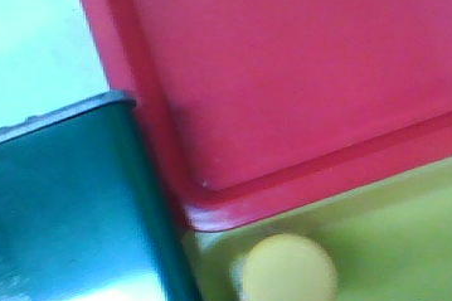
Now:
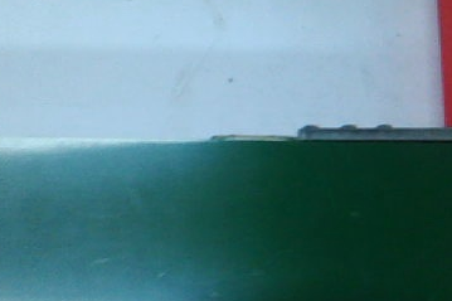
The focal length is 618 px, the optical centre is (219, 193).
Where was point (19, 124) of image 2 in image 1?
out of view
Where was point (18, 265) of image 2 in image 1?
out of view
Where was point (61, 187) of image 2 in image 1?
out of view
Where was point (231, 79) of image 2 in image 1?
out of view
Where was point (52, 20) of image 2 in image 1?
out of view
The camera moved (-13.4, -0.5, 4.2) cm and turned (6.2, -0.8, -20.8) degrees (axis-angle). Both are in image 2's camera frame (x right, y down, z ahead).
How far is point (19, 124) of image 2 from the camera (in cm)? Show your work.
In image 1: out of view, so can't triangulate
Estimated depth: about 31.0 cm
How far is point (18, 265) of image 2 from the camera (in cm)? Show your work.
In image 1: out of view, so can't triangulate
Estimated depth: about 22.3 cm
